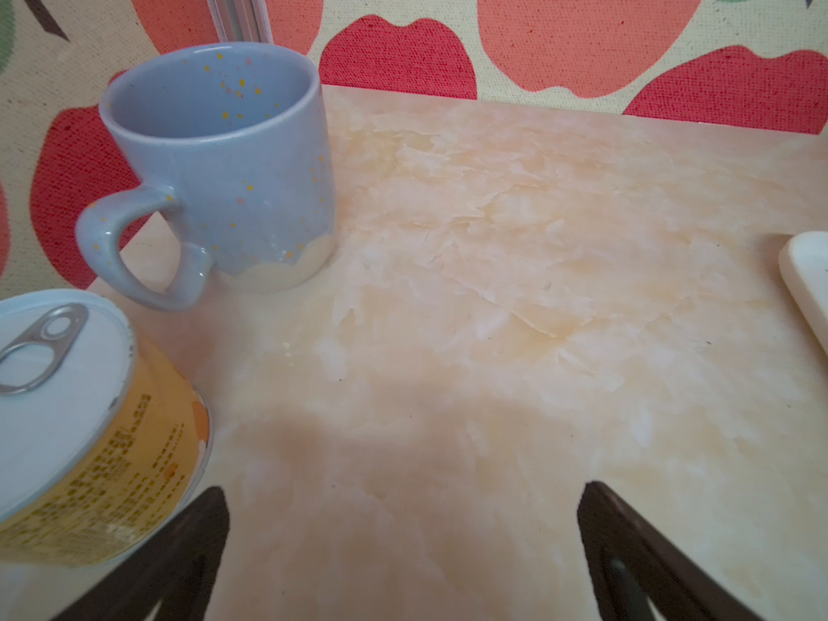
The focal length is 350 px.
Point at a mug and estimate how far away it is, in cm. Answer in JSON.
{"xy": [213, 117], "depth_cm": 19.2}
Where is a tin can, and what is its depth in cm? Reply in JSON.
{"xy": [61, 423], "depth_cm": 10.1}
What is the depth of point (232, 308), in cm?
19.9
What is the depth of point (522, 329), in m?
0.19
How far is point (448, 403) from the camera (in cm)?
16.7
